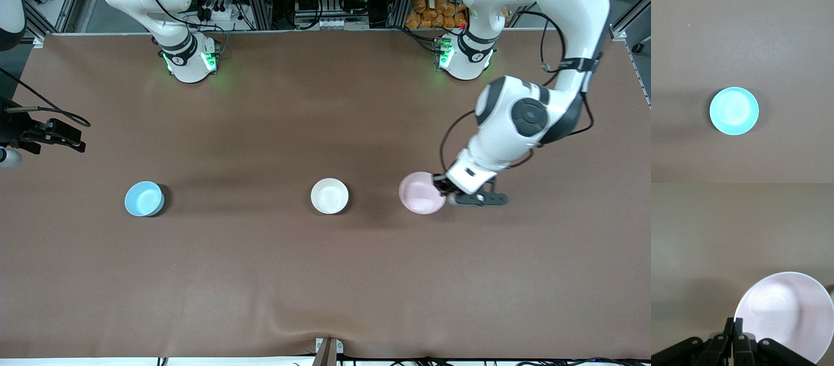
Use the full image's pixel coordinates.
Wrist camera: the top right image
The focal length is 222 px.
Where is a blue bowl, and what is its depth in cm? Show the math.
Pixel: (734, 111)
Edges: (709, 111), (759, 111)
Size in the image = 759 - 709 = 50 px
Physical size ~ 12.5 cm
Distance = focal length * physical size / size in the image = 222 * 12.5 / 50 = 55.5 cm
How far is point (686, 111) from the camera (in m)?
0.585
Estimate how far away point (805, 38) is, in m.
0.549
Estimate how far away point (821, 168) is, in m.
0.610
